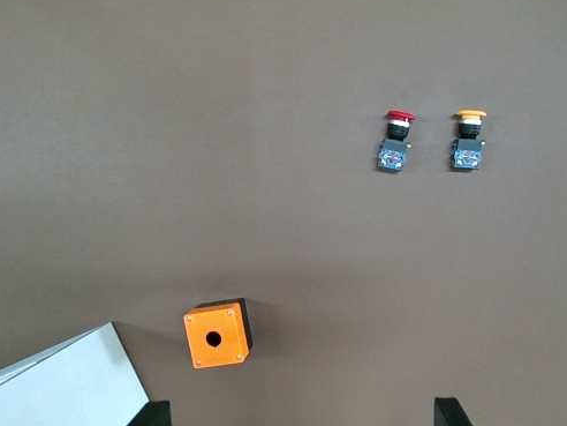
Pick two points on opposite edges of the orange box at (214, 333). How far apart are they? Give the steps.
Actual span ≈ 8.4 cm
Edges: (187, 337), (249, 329)
Span in pixels = √((249 - 187)² + (337 - 329)²) = 63 px
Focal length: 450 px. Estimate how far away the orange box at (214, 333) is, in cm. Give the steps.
Distance = focal length · actual span / span in pixels = 450 · 8.4 / 63 = 60.0 cm
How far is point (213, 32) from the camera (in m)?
0.618
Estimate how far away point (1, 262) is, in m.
0.675
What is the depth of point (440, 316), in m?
0.656
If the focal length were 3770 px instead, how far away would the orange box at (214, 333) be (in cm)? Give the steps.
Distance = focal length · actual span / span in pixels = 3770 · 8.4 / 63 = 502.7 cm
